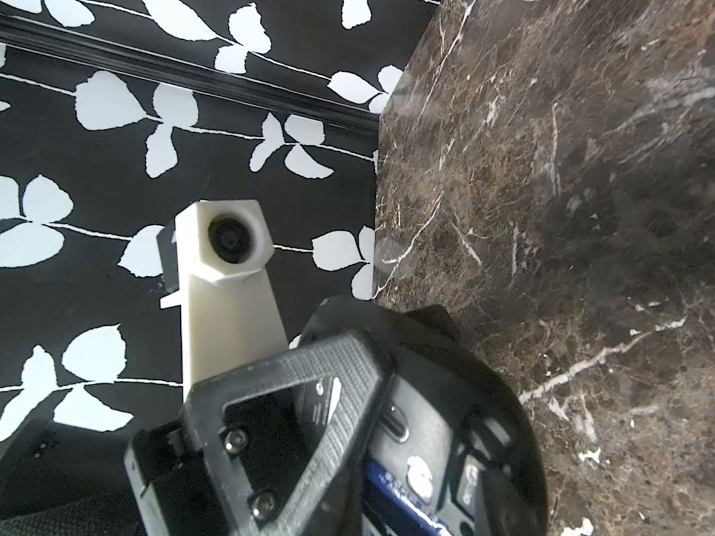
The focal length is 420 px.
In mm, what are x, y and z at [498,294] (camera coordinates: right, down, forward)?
(123, 21, 347)

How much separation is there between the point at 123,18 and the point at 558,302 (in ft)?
2.505

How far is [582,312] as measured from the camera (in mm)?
253

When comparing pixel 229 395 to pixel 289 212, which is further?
pixel 289 212

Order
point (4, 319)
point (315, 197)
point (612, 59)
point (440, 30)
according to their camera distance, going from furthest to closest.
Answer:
point (315, 197), point (4, 319), point (440, 30), point (612, 59)

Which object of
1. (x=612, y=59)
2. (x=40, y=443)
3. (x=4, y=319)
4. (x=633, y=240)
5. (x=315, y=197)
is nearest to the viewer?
(x=40, y=443)

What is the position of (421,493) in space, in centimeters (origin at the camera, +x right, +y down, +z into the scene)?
(1.7, 5.4, 10.8)

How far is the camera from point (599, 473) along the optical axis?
230 mm

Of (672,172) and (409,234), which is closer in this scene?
(672,172)

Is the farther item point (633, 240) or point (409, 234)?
point (409, 234)

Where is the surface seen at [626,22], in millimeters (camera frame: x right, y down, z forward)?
(171, -146, 237)

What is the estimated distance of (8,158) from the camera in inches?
27.43

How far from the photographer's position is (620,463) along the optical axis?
217mm

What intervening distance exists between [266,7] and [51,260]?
18.54 inches

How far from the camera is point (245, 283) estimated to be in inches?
7.20

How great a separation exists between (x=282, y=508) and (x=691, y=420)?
18.7cm

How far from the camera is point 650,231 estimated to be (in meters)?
0.209

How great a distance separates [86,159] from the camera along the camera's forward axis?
0.722 m

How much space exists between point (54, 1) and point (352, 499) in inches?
33.93

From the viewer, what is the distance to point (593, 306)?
0.245 meters

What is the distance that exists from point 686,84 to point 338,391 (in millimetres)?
230

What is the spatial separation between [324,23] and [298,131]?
21.6 cm

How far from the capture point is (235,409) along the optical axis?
143mm
